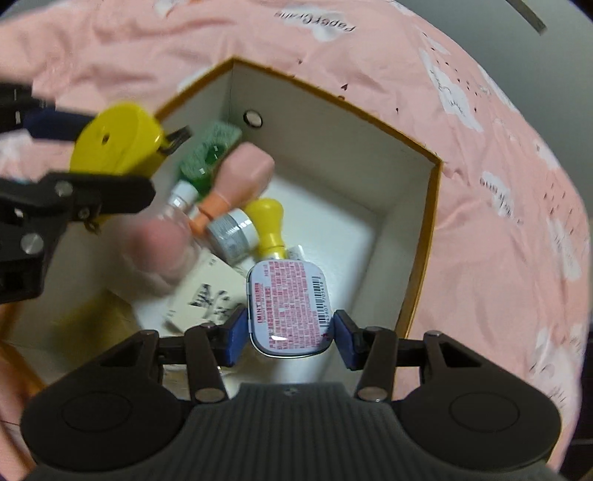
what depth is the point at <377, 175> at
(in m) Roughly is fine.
It's about 0.27 m away.
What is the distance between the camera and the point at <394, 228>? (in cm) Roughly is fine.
Around 26 cm.
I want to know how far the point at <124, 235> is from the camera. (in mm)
Roughly 198 mm.
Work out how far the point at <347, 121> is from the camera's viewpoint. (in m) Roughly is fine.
0.23 m from the camera.
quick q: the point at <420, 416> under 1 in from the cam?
Nope
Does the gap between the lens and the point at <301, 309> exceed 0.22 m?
Nope
